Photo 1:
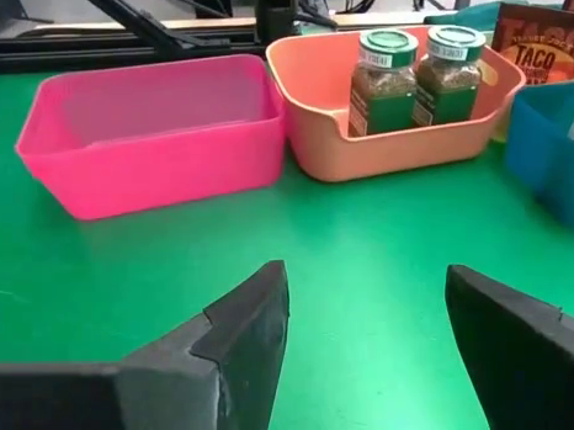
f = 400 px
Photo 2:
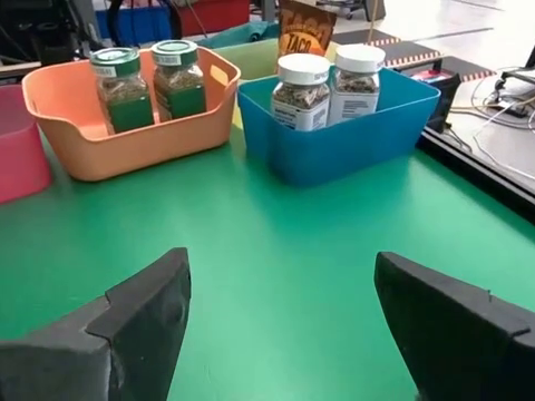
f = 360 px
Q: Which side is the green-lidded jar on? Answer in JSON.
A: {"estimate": "left"}
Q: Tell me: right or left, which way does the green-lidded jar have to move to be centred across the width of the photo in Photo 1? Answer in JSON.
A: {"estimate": "left"}
